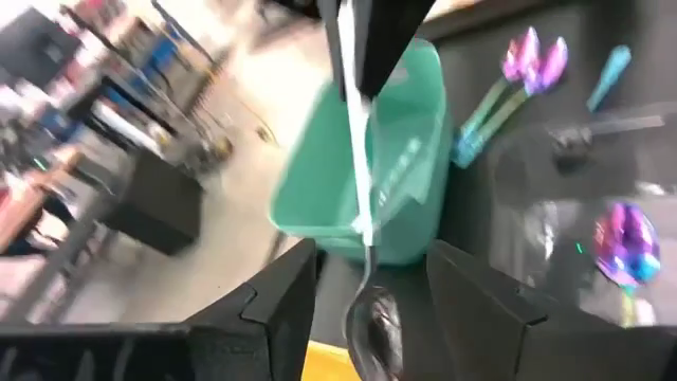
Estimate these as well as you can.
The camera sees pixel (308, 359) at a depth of 35.0 cm.
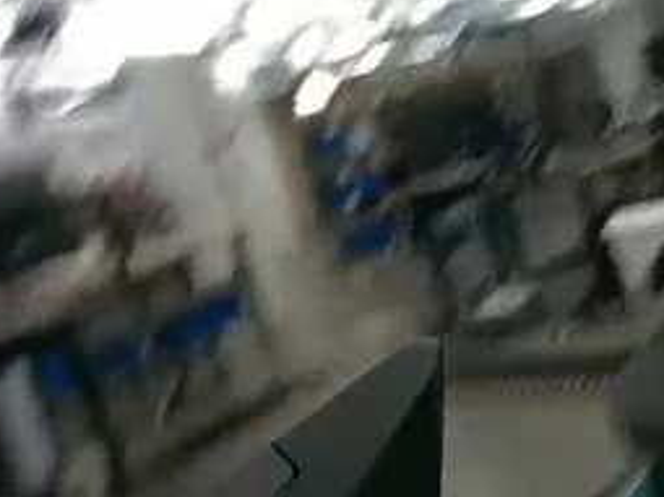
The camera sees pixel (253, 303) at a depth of 464.6 cm.
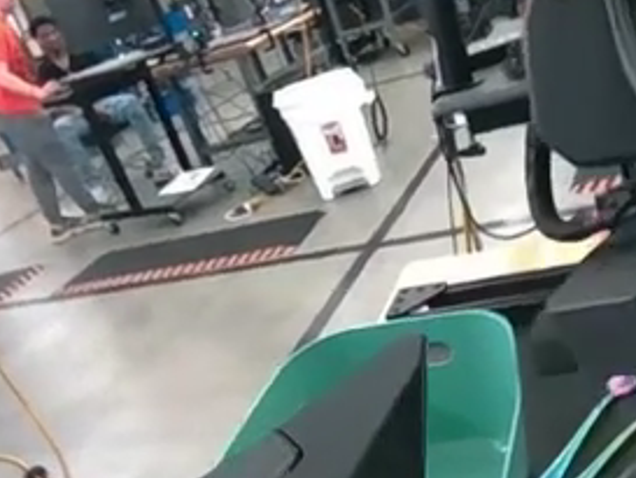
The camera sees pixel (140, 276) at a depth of 404.1 cm.
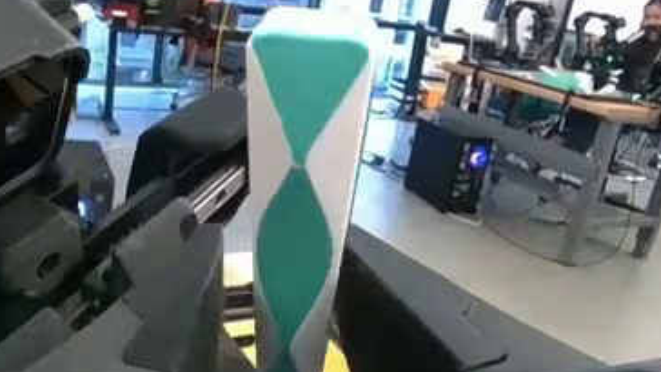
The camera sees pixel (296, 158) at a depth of 7.7 cm.
